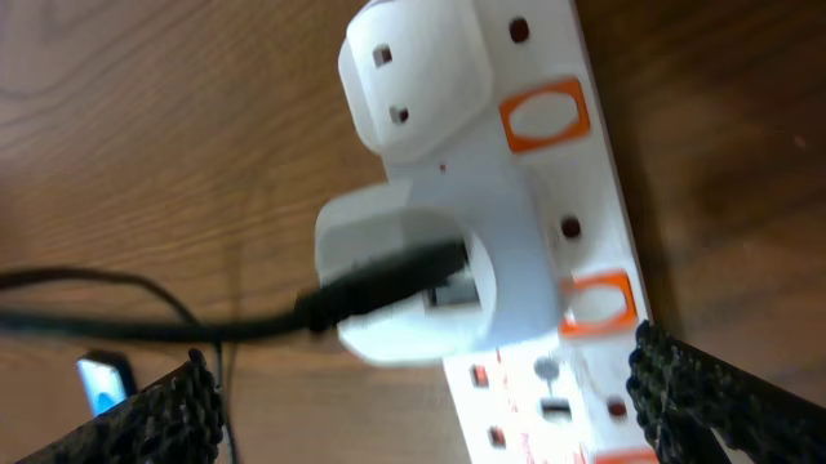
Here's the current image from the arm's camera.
[request] Which way must you shift to be aligned with the phone at column 105, row 369: left or right? Tell me briefly.
[reply] Left, that's it.
[request] So how far away from us is the phone at column 105, row 369 in this picture? [mm] Roughly is fine. Answer in a sentence.
[reply] Its depth is about 327 millimetres.
